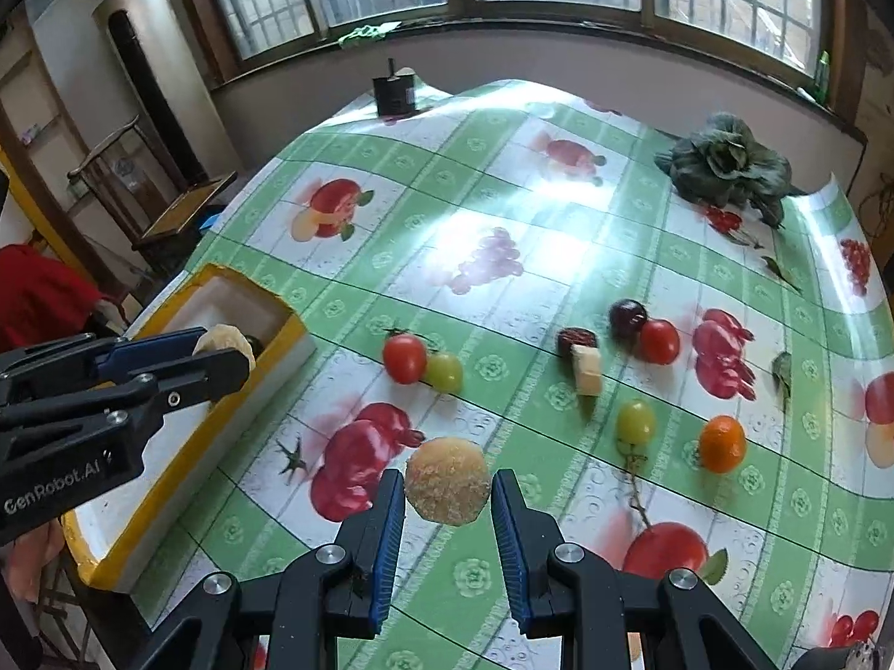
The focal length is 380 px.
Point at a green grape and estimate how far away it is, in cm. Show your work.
Position in the image: (444, 372)
Endpoints: (439, 392), (449, 354)
Size in pixels = √((449 - 439)² + (392 - 354)²) = 39 px
True size ≈ 2.6 cm
Depth = focal length · true size / size in pixels = 380 · 2.6 / 39 = 25.3 cm
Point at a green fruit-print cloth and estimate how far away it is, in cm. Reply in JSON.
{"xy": [481, 577], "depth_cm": 19.5}
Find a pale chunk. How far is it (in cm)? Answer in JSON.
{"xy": [587, 369], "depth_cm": 21.8}
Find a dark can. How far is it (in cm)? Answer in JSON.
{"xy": [393, 95], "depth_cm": 40.5}
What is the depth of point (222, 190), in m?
1.234
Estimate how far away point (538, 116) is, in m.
0.394
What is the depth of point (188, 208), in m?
1.196
